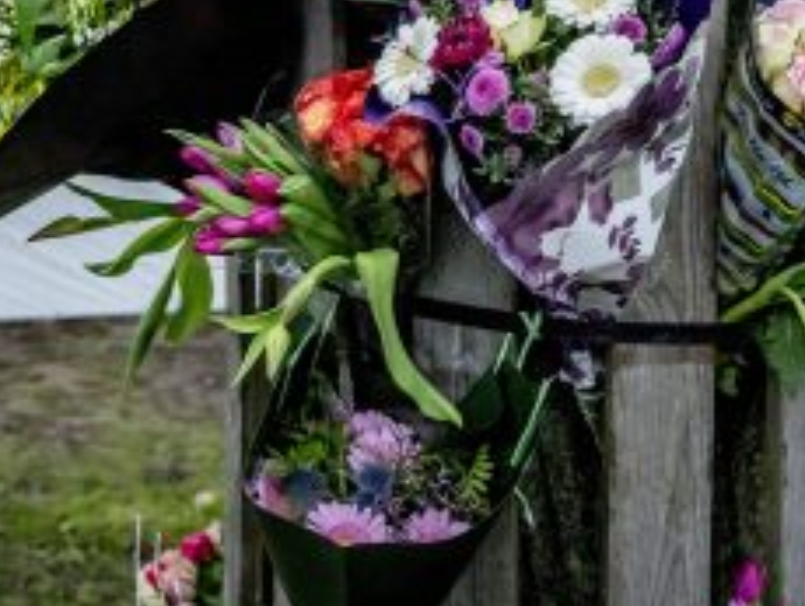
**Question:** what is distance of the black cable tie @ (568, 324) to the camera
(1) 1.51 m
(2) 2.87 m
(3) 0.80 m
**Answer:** 1

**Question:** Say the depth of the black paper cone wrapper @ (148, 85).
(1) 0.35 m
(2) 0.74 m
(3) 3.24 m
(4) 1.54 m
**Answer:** 4

